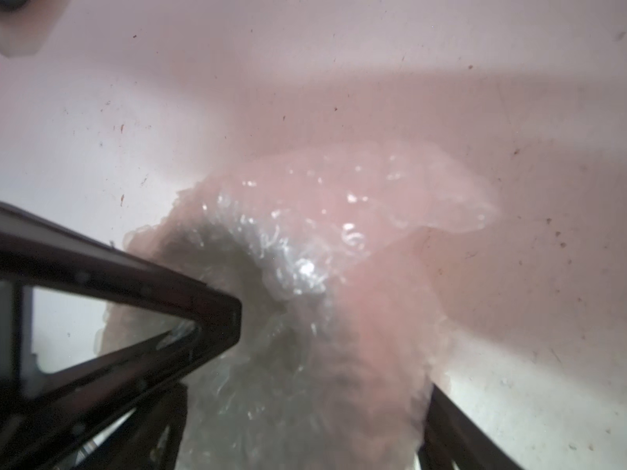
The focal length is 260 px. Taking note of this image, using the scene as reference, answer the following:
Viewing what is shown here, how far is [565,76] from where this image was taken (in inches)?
5.03

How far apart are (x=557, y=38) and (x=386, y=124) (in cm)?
8.1

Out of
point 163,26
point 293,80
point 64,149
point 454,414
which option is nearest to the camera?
point 454,414

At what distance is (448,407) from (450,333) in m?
0.077

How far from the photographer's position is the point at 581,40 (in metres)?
0.126

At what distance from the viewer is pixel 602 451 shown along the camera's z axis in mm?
123

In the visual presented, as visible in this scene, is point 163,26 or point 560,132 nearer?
point 560,132

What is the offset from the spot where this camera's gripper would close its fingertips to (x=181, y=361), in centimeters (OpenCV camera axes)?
(-3.9, -1.2, -1.0)

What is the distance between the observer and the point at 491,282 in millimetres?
137

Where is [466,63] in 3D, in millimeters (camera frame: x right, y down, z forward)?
(79, -83, 141)

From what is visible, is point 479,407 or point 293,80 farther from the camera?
point 293,80

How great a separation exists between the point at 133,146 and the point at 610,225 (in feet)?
1.062

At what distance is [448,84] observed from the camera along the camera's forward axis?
144mm

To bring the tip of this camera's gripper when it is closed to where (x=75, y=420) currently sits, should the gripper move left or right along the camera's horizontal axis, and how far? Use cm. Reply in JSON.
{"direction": "left", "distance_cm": 5.3}

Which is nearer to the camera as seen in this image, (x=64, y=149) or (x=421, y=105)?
(x=421, y=105)

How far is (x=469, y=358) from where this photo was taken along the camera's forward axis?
0.141 meters

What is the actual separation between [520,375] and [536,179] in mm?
88

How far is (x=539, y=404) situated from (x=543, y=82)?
14.2 centimetres

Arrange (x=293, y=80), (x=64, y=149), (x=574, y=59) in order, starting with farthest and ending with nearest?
(x=64, y=149) → (x=293, y=80) → (x=574, y=59)

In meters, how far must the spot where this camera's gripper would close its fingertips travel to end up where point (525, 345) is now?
0.113

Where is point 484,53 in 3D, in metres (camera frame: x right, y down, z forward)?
(0.087, -0.086, 0.139)

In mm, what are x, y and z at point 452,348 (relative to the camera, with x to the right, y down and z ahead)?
(73, 56, 144)

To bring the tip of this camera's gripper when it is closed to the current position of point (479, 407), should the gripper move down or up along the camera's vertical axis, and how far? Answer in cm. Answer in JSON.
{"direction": "down", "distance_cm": 3.2}

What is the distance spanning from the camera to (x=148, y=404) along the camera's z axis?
0.074 metres

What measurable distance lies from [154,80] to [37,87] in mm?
215

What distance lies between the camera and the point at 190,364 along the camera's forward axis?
0.284 feet

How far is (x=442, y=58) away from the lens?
0.145 meters
